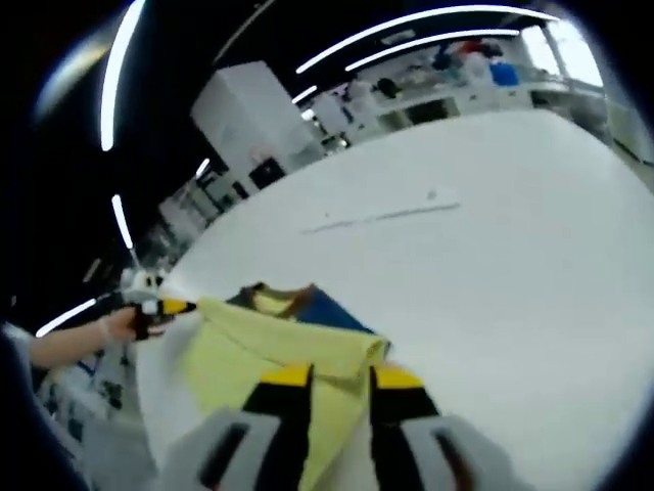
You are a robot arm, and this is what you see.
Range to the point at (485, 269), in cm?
Looks like 17.0 centimeters.
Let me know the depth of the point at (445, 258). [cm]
The point at (445, 258) sits about 20.7 centimeters away.
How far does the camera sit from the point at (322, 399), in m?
Depth: 0.152 meters.
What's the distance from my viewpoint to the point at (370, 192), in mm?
Its depth is about 411 millimeters.
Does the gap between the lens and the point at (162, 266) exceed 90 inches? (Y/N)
Y
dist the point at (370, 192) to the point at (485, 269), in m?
Close to 0.293 meters.
